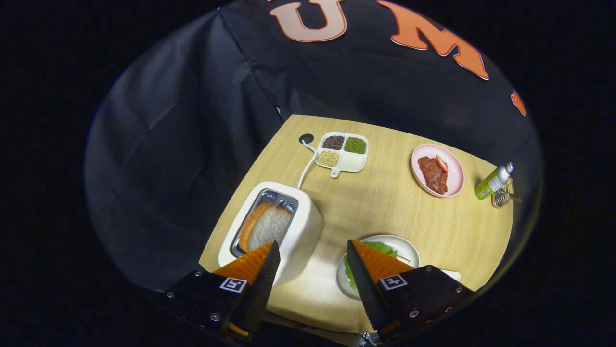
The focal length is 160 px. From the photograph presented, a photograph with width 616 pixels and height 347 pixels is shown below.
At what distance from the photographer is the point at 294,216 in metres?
0.236

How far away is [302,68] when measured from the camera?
559 mm

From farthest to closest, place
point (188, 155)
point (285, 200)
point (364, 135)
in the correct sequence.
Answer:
point (188, 155) > point (364, 135) > point (285, 200)

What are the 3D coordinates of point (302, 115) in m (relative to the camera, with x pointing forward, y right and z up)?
(0.669, -0.044, 0.339)

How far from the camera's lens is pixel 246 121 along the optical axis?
0.776 m

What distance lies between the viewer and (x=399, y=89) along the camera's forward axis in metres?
0.417

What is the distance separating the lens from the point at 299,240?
0.220 m

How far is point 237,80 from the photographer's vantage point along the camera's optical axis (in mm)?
588

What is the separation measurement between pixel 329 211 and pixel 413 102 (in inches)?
21.26

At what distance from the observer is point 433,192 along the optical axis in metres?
0.335

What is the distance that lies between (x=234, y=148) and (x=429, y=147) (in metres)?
0.971

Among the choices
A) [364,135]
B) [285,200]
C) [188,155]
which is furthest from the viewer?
[188,155]

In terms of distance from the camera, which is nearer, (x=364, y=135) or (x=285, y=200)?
(x=285, y=200)

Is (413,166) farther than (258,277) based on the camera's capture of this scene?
Yes

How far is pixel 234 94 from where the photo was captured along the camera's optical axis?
2.076 feet

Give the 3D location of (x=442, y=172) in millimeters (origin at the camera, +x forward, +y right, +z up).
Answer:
(355, 390, 24)

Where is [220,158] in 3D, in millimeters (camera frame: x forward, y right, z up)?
(790, -530, 142)

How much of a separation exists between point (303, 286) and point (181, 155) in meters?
0.798

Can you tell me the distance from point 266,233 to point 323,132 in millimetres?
469

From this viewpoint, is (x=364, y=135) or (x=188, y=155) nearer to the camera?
(x=364, y=135)

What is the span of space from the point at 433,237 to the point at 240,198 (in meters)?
0.593

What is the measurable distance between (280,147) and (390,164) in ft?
1.273

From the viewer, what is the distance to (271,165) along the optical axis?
524mm
